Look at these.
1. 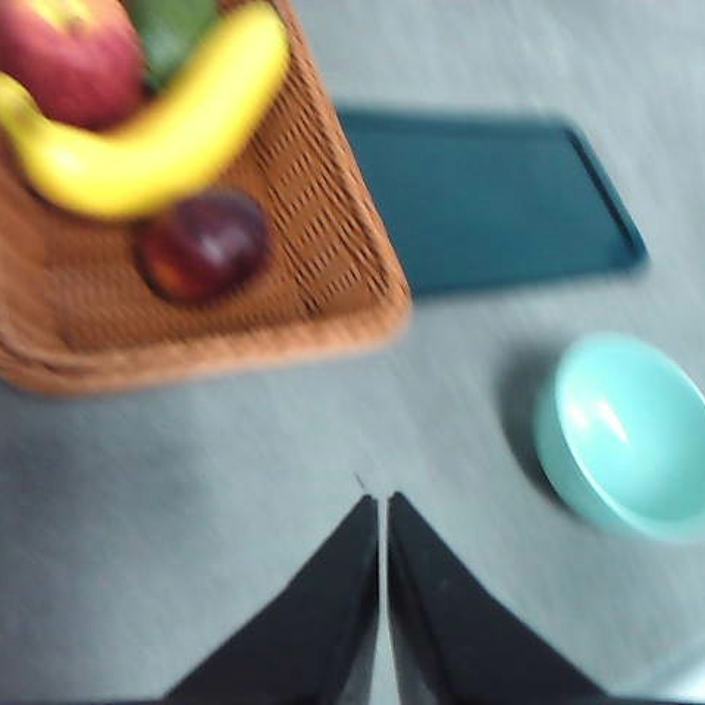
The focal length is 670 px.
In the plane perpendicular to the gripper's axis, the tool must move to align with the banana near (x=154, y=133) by 11.9 cm to the left and 5.7 cm up.
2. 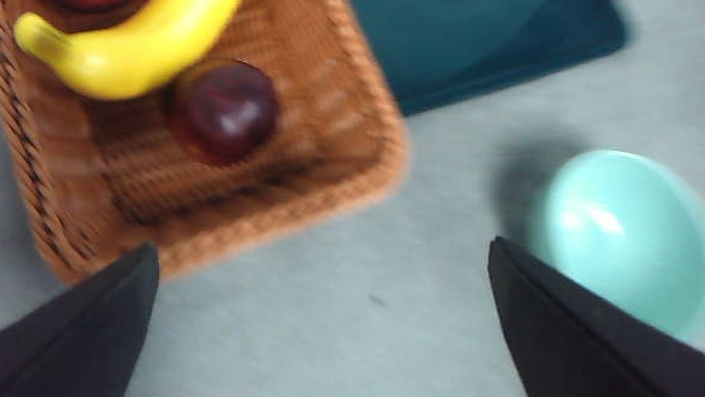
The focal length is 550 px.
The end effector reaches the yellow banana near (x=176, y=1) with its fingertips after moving 8.7 cm to the left, 2.5 cm up and 21.7 cm forward.
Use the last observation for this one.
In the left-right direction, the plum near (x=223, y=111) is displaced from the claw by 5.4 cm to the left.
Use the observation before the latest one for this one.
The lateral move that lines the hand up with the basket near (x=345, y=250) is 2.2 cm to the left.
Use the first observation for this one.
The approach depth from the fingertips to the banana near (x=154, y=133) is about 25.8 cm.
